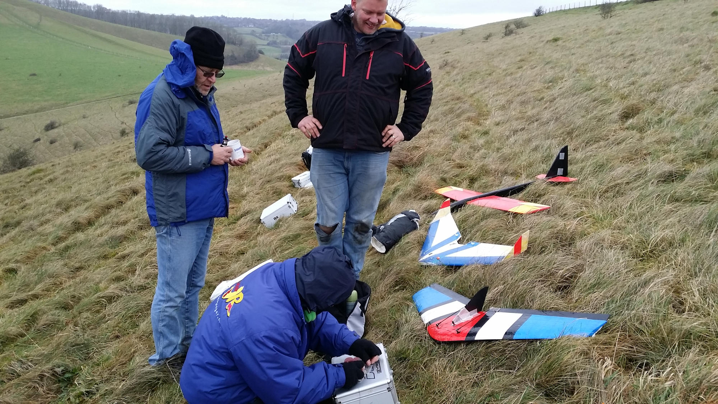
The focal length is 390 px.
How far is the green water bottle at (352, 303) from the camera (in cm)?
266.0
